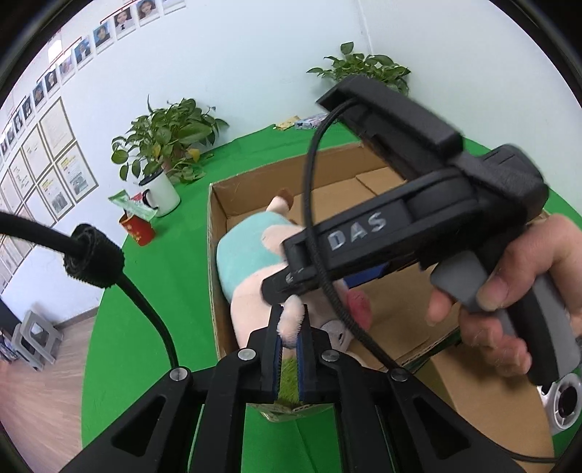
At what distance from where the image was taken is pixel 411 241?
0.077 m

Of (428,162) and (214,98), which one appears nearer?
(428,162)

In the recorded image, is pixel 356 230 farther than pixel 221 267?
No

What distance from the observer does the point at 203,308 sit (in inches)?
11.33

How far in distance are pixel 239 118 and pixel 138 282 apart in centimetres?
91.1

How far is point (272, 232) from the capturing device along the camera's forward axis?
190 mm

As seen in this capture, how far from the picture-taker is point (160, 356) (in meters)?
0.241

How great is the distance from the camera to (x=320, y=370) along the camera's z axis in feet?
0.249

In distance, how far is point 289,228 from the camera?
193 mm

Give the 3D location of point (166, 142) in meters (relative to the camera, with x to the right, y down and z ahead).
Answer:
(-0.457, -0.406, 0.662)

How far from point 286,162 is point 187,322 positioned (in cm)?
30.7

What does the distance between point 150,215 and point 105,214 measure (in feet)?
3.185

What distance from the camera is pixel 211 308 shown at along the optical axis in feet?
0.564

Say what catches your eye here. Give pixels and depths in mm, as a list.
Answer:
- red box (138, 227): 431 mm
- plant (165, 134): 655 mm
- open cardboard box (242, 198): 393 mm
- teal shirt (244, 251): 187 mm
- green cloth (164, 291): 331 mm

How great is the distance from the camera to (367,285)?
246mm

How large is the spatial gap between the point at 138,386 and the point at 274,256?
0.867ft

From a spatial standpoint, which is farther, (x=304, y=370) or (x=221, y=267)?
(x=221, y=267)

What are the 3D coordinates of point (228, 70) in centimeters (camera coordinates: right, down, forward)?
(-28.5, -84.5, 75.3)
